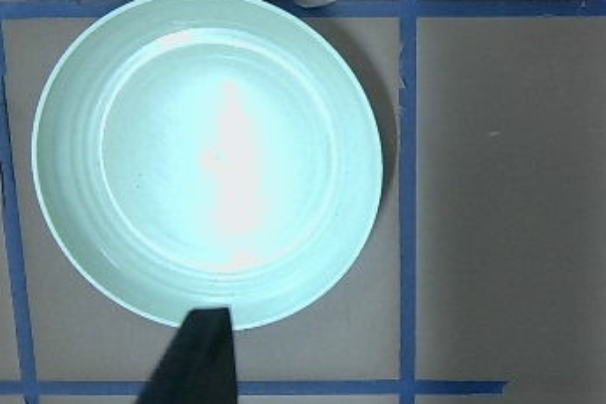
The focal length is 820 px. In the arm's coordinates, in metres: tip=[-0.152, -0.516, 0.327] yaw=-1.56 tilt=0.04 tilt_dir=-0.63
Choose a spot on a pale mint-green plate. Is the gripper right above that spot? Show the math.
Pale mint-green plate: pixel (208, 153)
Going straight down, the gripper lands at: (440, 97)
Error right in the image ≈ -0.134 m
Error up in the image ≈ -0.029 m
Image right, in the arm's axes = (cos(yaw), sin(yaw)) = (cos(-1.56), sin(-1.56)) = (0.011, -1.000)
Image up, in the arm's axes = (-sin(yaw), cos(yaw)) = (1.000, 0.011)
Move = error right × image right + error up × image up = -0.134 × (0.011, -1.000) + (-0.029) × (1.000, 0.011) = (-0.030, 0.134) m
New position = tip + move = (-0.152, -0.516) + (-0.030, 0.134) = (-0.182, -0.382) m
Length of the move = √((-0.030)² + 0.134²) = 0.137 m
Lined up (within 0.02 m)? 0.137 ≥ 0.02, so no
